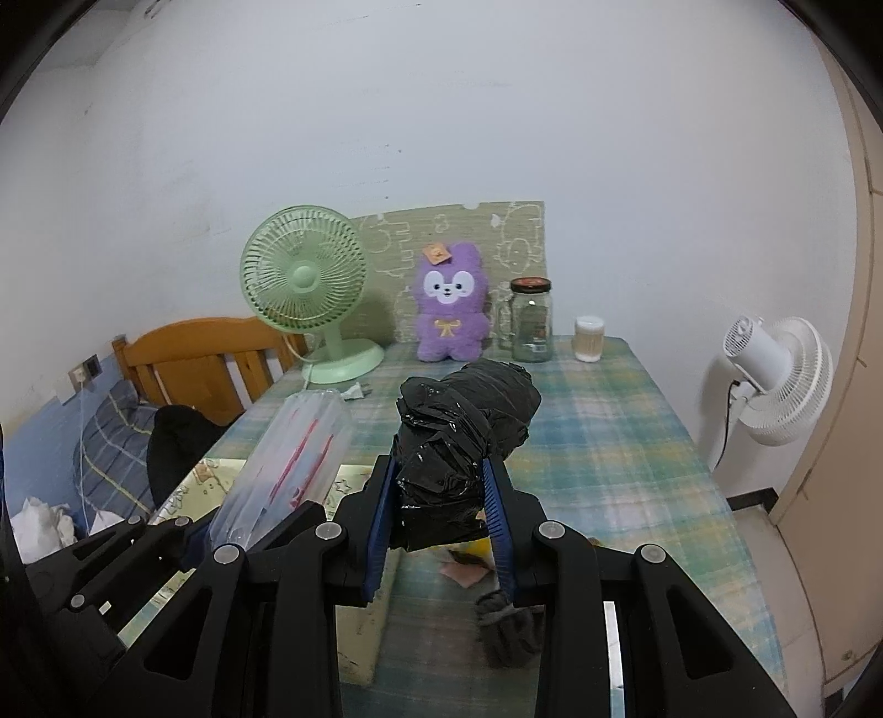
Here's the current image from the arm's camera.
Q1. Pushing the green fan in a straight line until it touches the jar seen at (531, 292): which way does the green fan travel in the camera's view, left or right?
A1. Right

Q2. When the green fan is spotted after the purple plush toy during a straight side-to-side glance across the photo, toward which side, left or right, is the glance moving?
A2. Left

